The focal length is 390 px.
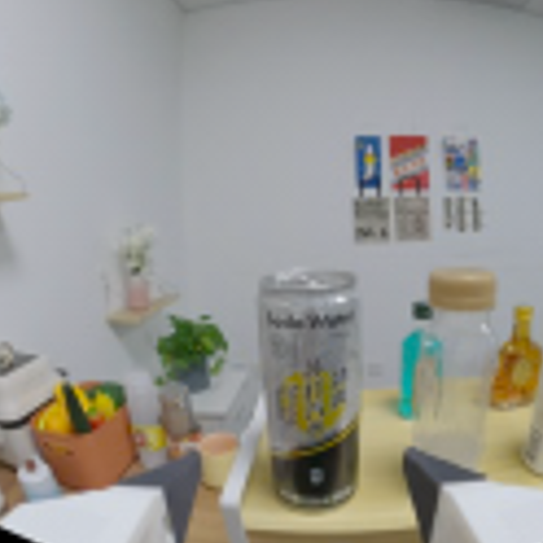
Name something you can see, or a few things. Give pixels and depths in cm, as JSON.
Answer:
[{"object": "can", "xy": [308, 387], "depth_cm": 18.5}, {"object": "teal bottle", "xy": [422, 361], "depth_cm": 19.8}]

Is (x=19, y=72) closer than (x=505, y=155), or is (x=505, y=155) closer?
(x=19, y=72)

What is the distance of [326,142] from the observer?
1907 millimetres

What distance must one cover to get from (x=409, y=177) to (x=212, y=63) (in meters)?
1.27

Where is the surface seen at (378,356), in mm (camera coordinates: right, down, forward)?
(596, 479, 2045)

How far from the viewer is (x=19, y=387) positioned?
2.067 feet

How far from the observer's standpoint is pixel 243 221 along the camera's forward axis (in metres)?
2.04

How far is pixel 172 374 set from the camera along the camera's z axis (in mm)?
1379

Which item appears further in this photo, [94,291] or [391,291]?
[391,291]

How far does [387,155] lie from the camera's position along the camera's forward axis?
186.4cm

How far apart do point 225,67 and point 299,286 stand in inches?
82.91

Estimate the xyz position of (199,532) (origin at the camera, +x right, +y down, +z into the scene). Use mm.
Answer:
(-129, 440, 530)

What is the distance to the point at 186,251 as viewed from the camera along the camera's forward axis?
2118mm

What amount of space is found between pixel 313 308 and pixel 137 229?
1.30 metres

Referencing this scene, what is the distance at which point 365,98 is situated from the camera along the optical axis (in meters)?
1.84

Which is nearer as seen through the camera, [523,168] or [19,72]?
[19,72]

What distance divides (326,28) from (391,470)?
7.157ft

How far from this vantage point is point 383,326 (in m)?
2.01
